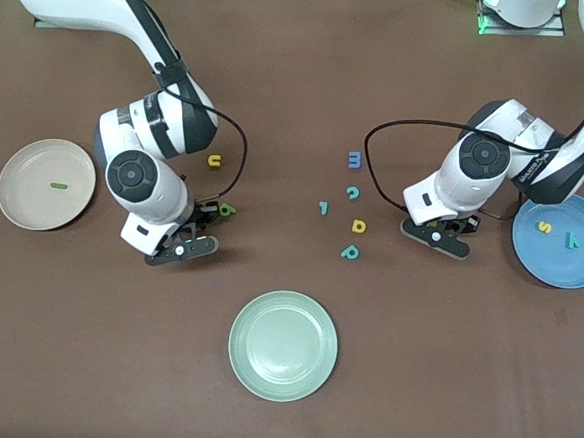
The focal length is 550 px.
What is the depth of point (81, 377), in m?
1.011
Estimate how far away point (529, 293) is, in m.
1.061
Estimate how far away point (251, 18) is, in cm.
125.8
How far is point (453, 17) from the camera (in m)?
1.273
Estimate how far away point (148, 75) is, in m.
1.226
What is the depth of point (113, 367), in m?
1.019
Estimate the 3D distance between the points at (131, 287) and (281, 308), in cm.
29.6
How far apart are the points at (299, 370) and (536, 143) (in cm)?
56.5
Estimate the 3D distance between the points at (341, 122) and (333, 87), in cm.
8.7
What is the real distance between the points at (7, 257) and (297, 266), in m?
0.576
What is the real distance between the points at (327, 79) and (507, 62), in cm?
40.4
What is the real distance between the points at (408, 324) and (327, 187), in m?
0.317
